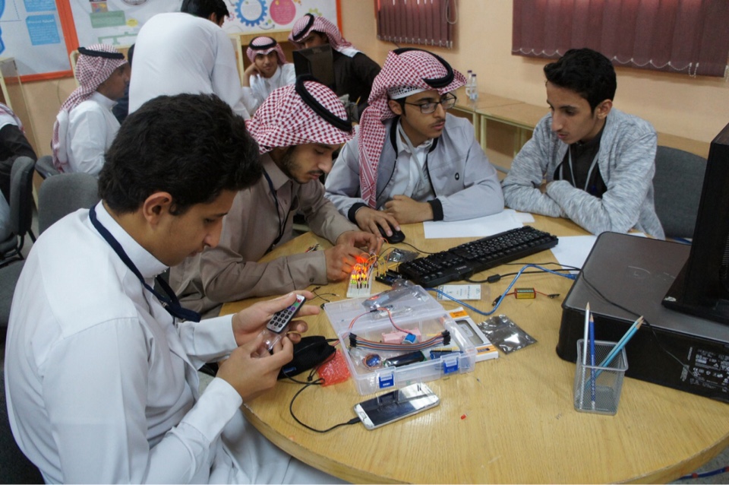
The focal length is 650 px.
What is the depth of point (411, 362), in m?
1.11
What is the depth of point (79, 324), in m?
0.91
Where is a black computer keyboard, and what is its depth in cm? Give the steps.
Position in the image: (477, 256)
Endpoints: (404, 276), (556, 236)
Apparent size = √((556 - 404)² + (276 - 236)²) = 157 px
True size ≈ 35.4 cm
Depth = focal length × true size / apparent size = 650 × 35.4 / 157 = 146.6 cm
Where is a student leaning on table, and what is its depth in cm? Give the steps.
Position in the image: (274, 207)
Endpoints: (215, 314), (331, 90)
Apparent size = √((331 - 215)² + (314 - 90)²) = 252 px
True size ≈ 59.9 cm
Depth = focal length × true size / apparent size = 650 × 59.9 / 252 = 154.5 cm
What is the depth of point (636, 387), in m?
1.08
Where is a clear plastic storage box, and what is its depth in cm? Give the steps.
Position in the image: (383, 330)
Endpoints: (332, 325), (474, 353)
Apparent size = √((474 - 332)² + (353 - 325)²) = 145 px
True size ≈ 26.8 cm
Depth = focal length × true size / apparent size = 650 × 26.8 / 145 = 120.1 cm
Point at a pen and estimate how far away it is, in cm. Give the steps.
Position in the image: (585, 349)
Endpoints: (581, 408), (588, 302)
Apparent size = √((588 - 581)² + (408 - 302)²) = 106 px
True size ≈ 17.5 cm
Depth = focal length × true size / apparent size = 650 × 17.5 / 106 = 107.3 cm
